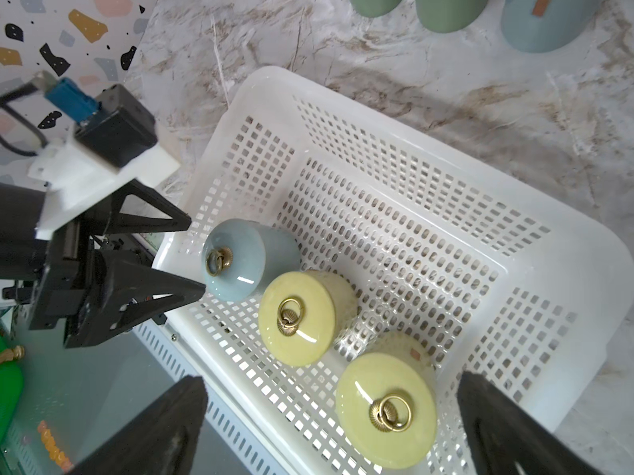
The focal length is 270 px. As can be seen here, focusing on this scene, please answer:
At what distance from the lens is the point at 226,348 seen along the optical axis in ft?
0.92

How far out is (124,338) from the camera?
0.48m

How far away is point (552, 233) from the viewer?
177 mm

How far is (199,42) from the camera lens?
46.5 centimetres

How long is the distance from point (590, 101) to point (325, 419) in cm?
38.3

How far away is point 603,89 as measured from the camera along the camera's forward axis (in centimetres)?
23.9

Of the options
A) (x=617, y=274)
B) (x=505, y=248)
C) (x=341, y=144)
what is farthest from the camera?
(x=341, y=144)

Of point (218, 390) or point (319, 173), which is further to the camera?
point (218, 390)

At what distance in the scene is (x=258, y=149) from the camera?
320mm

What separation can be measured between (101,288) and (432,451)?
11.34 inches

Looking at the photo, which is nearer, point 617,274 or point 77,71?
point 617,274

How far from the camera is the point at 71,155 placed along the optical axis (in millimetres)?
164

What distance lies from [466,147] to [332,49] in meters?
0.22

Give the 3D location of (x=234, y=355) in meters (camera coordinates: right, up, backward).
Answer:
(-0.081, -0.110, -0.277)

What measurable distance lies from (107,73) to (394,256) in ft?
2.20

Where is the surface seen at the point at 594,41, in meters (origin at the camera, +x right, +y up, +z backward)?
(0.272, 0.179, -0.245)

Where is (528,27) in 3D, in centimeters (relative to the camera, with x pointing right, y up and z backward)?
(20.2, 18.7, -24.2)

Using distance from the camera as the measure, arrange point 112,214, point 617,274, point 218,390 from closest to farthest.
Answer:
point 617,274
point 112,214
point 218,390

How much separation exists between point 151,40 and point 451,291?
64.6cm

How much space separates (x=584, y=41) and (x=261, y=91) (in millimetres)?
325

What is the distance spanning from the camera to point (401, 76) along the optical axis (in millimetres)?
319

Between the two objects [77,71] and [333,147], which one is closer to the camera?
[333,147]

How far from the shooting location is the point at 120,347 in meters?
0.48
